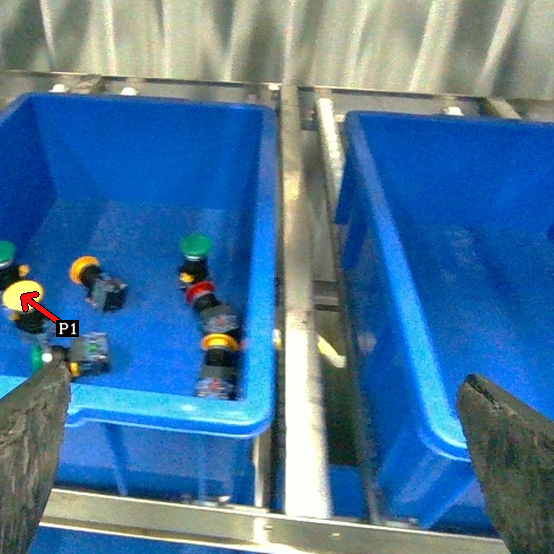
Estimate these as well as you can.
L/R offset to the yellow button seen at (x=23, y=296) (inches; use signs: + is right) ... -8.1
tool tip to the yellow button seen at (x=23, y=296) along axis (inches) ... 13.1
